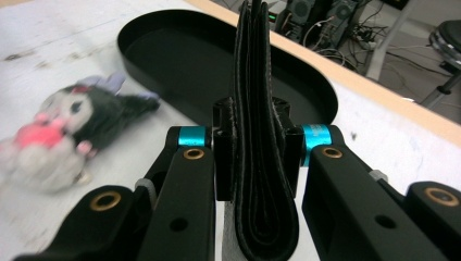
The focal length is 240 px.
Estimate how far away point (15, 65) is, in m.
0.294
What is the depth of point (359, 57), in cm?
153.9
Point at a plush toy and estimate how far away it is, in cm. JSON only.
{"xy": [84, 115], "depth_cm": 19.4}
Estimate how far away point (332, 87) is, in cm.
27.1
